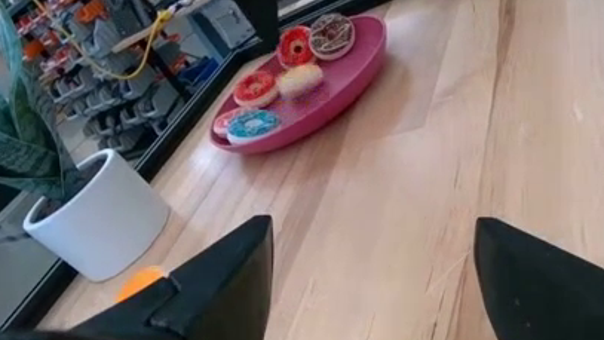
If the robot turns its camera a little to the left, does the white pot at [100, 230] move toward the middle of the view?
yes

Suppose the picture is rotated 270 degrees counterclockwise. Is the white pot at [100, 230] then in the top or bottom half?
top

